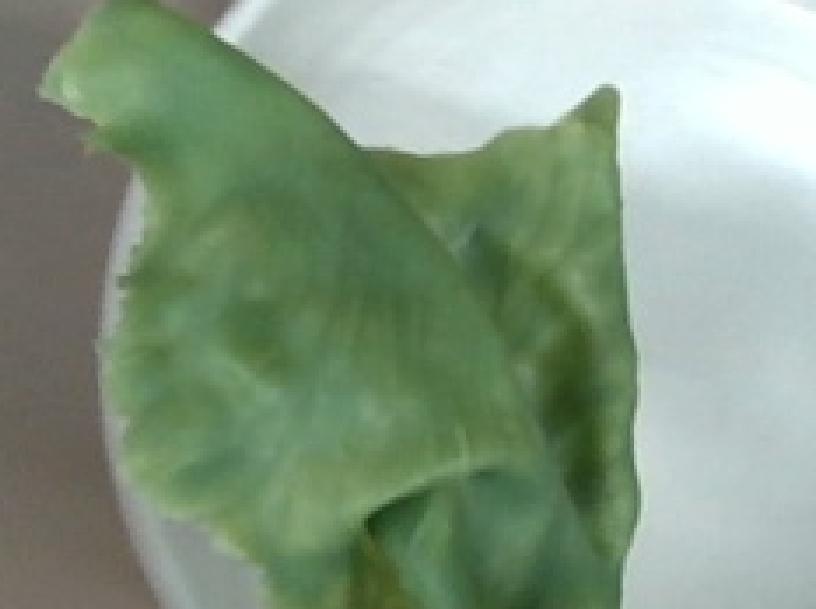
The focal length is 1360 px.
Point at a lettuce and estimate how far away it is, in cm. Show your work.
Location: (365, 369)
Edge pixels: (105, 343), (633, 411)
Size in the image = √((633 − 105)² + (411 − 343)²) = 532 px
True size ≈ 5.7 cm
Distance = focal length × true size ÷ size in the image = 1360 × 5.7 ÷ 532 = 14.6 cm
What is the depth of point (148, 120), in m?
0.14
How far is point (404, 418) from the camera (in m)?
0.14
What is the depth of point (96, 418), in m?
0.26
